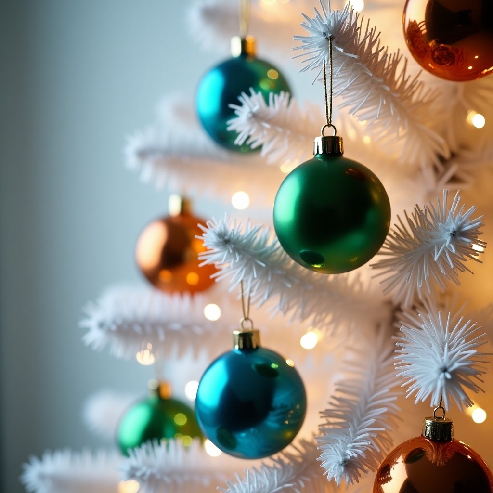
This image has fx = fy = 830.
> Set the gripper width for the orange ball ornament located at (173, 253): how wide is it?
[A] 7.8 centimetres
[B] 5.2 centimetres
B
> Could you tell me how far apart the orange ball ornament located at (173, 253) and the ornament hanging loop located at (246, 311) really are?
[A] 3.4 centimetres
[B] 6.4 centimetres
B
